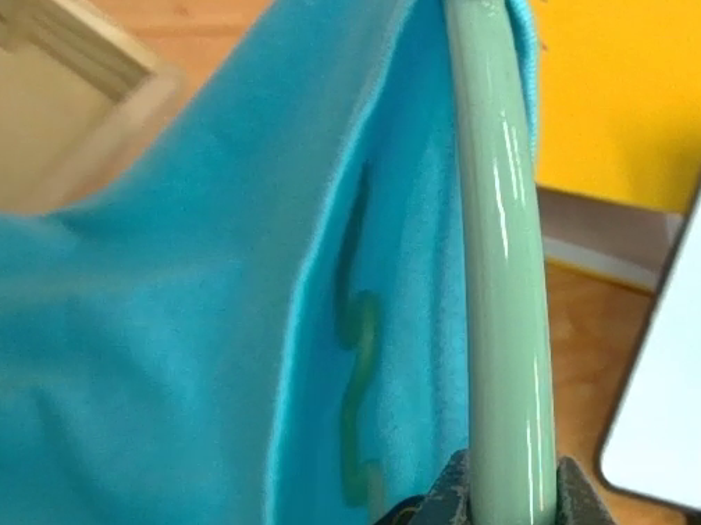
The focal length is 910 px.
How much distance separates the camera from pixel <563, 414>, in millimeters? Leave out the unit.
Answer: 658
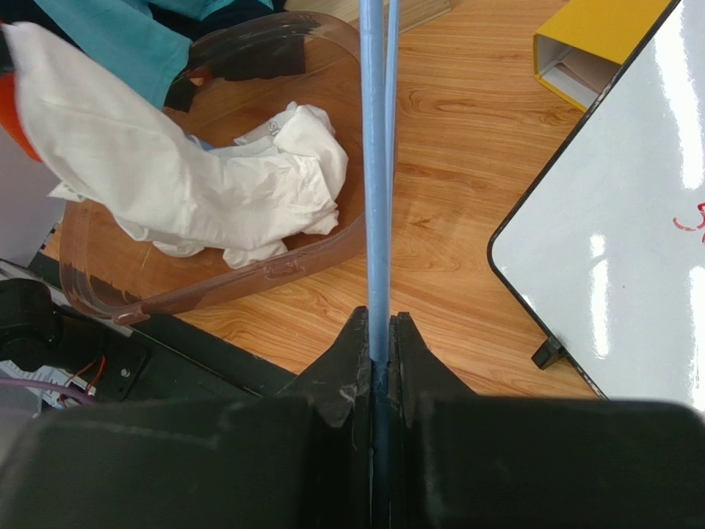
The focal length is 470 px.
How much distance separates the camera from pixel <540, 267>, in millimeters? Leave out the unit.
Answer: 404
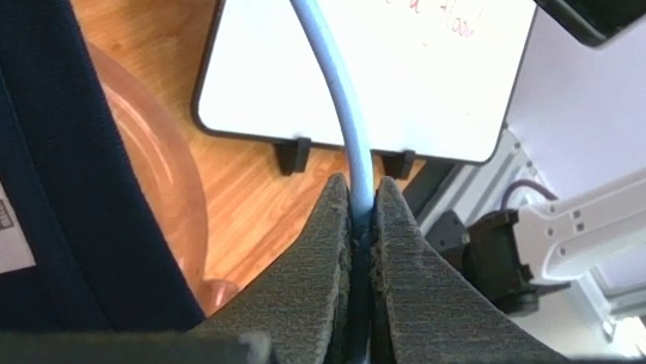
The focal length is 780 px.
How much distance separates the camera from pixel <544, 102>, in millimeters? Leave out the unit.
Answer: 963
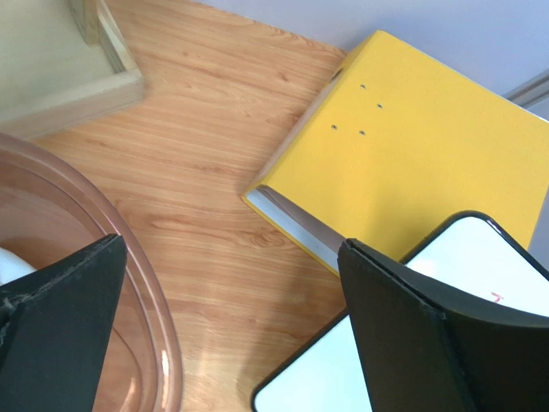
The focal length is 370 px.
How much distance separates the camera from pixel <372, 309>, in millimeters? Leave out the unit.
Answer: 118
